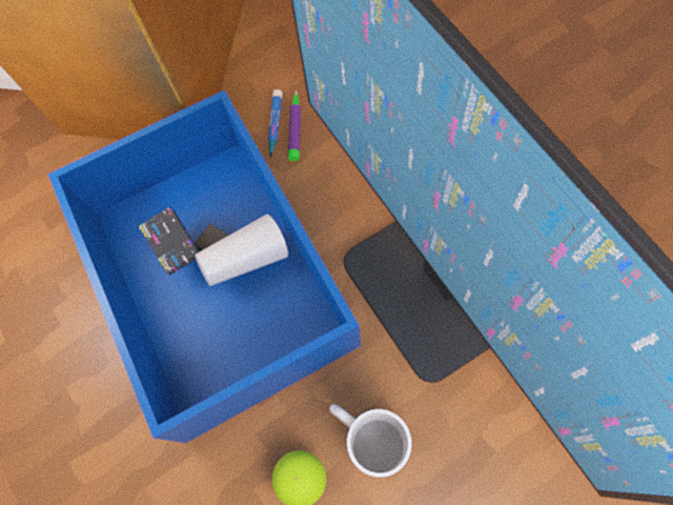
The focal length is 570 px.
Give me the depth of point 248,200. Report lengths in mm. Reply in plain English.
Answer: In this image, the depth of point 248,200 is roughly 860 millimeters.
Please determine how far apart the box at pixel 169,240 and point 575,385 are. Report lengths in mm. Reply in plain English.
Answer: A string stretched from the box at pixel 169,240 to point 575,385 would measure 523 millimeters.
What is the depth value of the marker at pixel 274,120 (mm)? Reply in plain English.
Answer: The distance from the camera to the marker at pixel 274,120 is 894 millimeters.
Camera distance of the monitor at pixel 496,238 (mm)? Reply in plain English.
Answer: The monitor at pixel 496,238 sits 493 millimeters from the camera.
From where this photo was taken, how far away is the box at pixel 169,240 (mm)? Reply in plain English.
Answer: The box at pixel 169,240 is at a depth of 767 millimeters.
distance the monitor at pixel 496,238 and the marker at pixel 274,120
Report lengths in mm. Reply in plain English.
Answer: Measured point to point, the monitor at pixel 496,238 and the marker at pixel 274,120 are 502 millimeters apart.
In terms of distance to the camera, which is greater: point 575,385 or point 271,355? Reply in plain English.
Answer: For point 575,385 versus point 271,355, the deeper object is point 271,355.
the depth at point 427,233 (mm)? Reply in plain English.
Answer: In this image, the depth of point 427,233 is roughly 657 millimeters.
